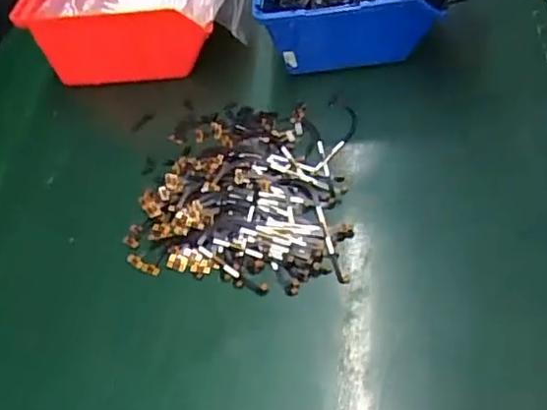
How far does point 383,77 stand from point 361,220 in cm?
12.2

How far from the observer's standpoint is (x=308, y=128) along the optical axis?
15.56 inches

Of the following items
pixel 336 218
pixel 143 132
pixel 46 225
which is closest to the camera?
pixel 336 218

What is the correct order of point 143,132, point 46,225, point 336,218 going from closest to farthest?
point 336,218, point 46,225, point 143,132

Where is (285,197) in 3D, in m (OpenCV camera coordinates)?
(0.008, -0.005, 0.364)

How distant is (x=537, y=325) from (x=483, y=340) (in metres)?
0.03

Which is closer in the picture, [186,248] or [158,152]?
[186,248]

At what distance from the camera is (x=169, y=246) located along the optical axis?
36.1 cm

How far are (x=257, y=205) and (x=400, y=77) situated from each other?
143mm

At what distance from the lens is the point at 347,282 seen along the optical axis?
0.32 metres

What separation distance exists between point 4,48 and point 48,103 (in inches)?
1.94

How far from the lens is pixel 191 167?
39.5 cm

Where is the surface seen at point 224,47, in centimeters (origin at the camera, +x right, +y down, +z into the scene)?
(-3.4, -11.3, 42.9)

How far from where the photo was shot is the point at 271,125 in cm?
40.4

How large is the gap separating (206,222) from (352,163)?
3.86 inches

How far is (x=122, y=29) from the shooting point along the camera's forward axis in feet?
1.34

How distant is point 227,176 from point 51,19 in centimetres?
15.8

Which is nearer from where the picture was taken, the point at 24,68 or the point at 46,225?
the point at 46,225

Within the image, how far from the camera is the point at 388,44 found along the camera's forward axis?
0.40 m

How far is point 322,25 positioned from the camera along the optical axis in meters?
0.38

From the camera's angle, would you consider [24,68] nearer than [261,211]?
No

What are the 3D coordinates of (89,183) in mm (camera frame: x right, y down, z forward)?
(-121, -15, 409)

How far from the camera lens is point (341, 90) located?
408mm
